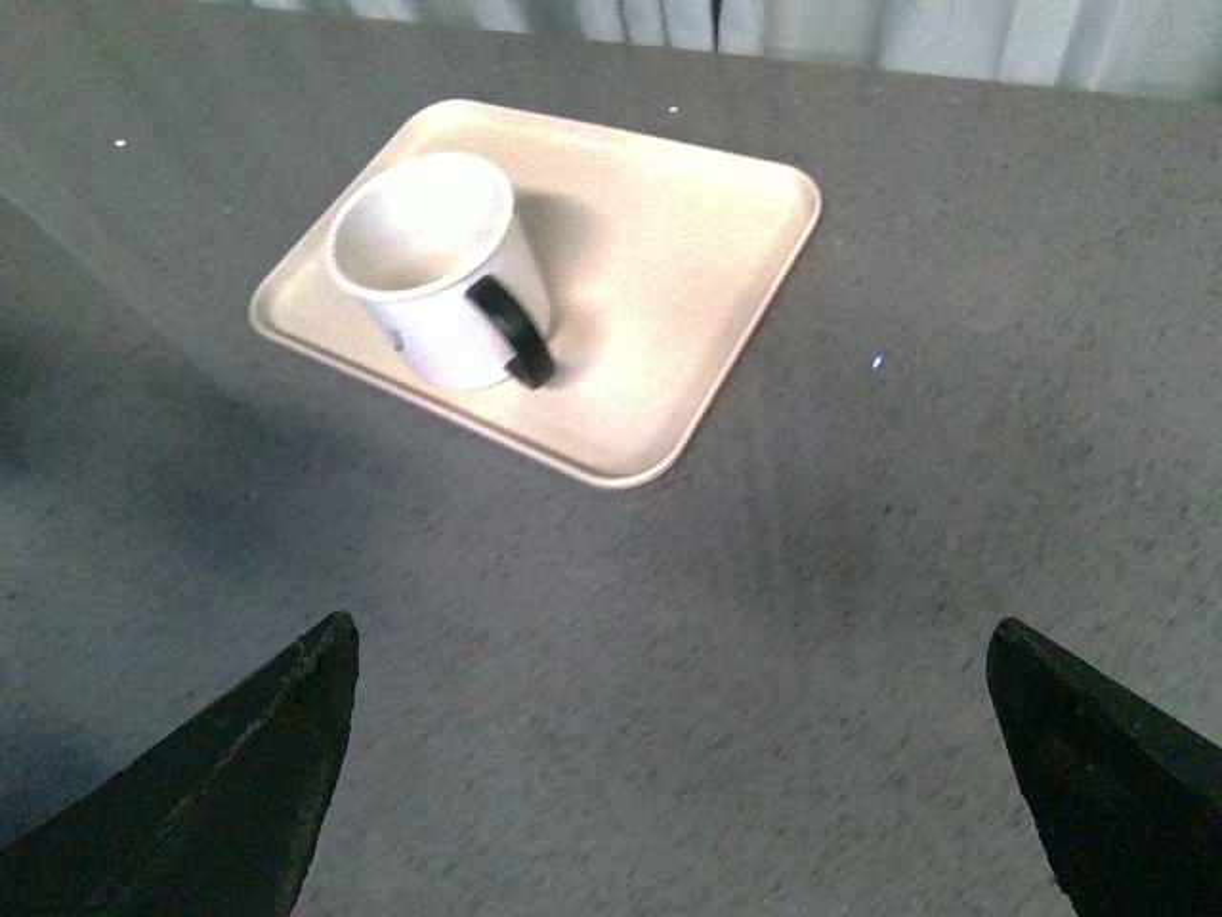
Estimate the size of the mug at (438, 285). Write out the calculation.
Real size ≈ 12.0 cm
Opposite edges: (398, 165), (472, 388)
Apparent size = √((472 - 398)² + (388 - 165)²) = 235 px
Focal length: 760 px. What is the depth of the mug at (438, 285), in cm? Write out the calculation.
Distance = focal length · real size / apparent size = 760 · 12.0 / 235 = 38.8 cm
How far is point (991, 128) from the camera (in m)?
0.443
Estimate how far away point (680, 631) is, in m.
0.330
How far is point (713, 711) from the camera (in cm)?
31.1
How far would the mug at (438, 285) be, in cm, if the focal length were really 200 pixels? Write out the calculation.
Distance = focal length · real size / apparent size = 200 · 12.0 / 235 = 10.2 cm
